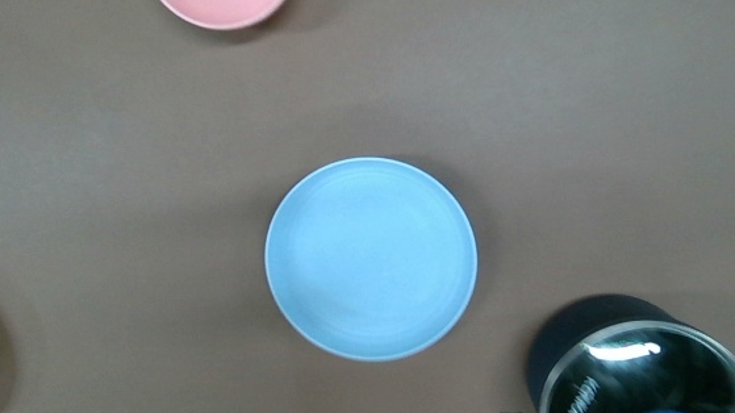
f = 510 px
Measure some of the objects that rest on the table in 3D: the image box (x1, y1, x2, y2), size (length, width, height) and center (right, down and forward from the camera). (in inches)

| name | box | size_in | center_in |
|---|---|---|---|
| blue plate | [266, 158, 477, 362] | [7.7, 7.5, 0.9] | [0.2, 2.1, 19.2] |

